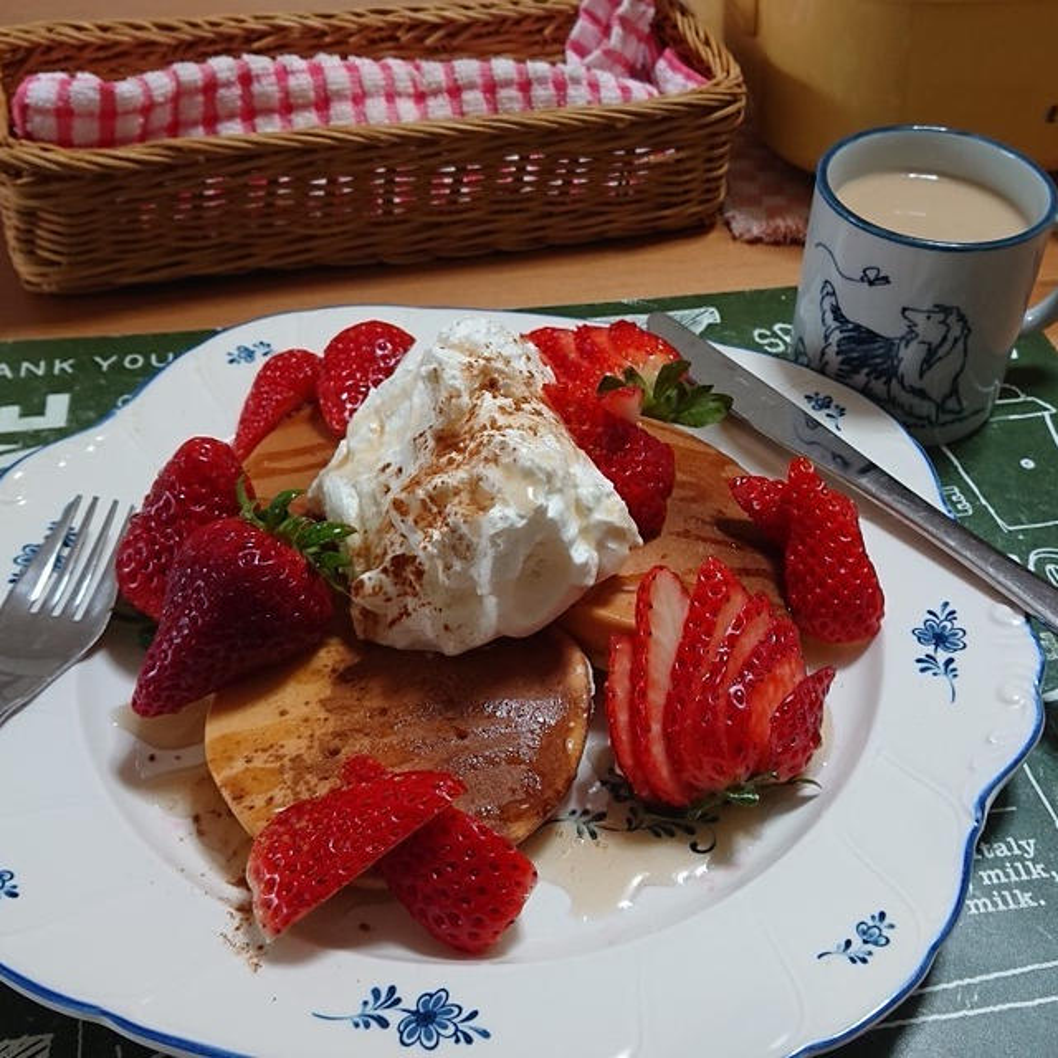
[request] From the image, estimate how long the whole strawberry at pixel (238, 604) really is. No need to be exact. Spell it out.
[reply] Six centimetres
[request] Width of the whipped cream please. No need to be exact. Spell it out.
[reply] Seven centimetres
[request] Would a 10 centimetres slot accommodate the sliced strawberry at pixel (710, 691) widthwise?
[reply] Yes
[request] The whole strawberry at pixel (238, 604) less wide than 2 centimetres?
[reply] No
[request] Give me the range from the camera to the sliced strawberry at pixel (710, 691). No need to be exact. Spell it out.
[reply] Forty centimetres
